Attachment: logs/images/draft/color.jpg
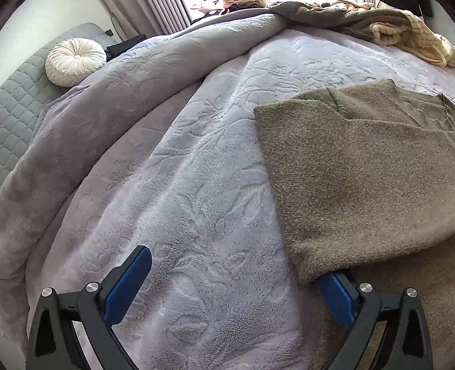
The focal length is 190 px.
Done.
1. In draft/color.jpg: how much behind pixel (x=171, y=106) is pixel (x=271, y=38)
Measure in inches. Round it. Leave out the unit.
3
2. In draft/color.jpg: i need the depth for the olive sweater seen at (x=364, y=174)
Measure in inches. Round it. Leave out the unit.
5
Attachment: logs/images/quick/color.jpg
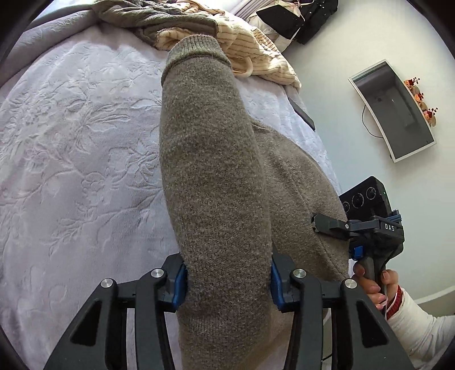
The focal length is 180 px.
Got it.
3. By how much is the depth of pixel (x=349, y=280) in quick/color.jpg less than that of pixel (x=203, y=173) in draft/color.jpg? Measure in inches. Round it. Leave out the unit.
4
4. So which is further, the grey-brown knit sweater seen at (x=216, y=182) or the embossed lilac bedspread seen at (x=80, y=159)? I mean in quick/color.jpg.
embossed lilac bedspread
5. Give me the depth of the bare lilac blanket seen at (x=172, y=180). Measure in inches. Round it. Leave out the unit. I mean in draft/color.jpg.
7
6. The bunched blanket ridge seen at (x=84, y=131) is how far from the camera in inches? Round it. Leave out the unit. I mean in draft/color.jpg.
8
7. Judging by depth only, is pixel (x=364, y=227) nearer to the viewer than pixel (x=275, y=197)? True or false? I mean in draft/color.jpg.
True.
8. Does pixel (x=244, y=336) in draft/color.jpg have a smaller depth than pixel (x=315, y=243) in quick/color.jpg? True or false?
True.
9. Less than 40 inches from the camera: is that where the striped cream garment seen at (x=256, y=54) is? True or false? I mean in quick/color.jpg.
True.
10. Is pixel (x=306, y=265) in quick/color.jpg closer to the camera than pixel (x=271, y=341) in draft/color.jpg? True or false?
False.
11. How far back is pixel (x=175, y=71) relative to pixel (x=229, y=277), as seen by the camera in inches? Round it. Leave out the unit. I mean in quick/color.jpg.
1
